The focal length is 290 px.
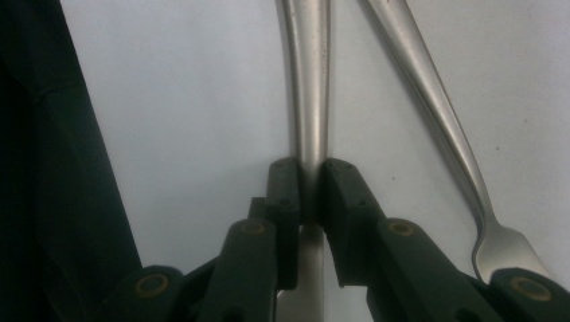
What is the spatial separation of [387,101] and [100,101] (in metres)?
0.104

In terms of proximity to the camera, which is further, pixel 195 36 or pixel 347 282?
pixel 195 36

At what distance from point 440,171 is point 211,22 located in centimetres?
10.0

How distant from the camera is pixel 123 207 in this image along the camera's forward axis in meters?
0.110

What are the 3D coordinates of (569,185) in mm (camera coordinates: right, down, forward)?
(112, 10, 114)

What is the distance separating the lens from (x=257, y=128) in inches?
4.19

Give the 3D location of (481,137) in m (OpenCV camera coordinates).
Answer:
(0.075, -0.009, 0.110)

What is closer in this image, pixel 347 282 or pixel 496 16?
pixel 347 282

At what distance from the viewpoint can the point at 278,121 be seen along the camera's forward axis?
10.7 centimetres

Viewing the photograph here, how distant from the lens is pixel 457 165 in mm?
111

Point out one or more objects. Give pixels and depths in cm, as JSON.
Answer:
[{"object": "metal utensil", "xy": [308, 81], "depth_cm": 8.6}, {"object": "metal fork", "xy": [437, 114], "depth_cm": 10.8}]

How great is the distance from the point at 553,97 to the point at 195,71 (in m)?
0.132

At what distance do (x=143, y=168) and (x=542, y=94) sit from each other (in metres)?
0.151

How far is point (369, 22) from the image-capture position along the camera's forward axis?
103 millimetres

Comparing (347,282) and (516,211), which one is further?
(516,211)

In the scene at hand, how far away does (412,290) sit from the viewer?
0.050m

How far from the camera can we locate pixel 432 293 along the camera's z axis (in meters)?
0.049

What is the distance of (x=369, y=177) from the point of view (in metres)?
0.110
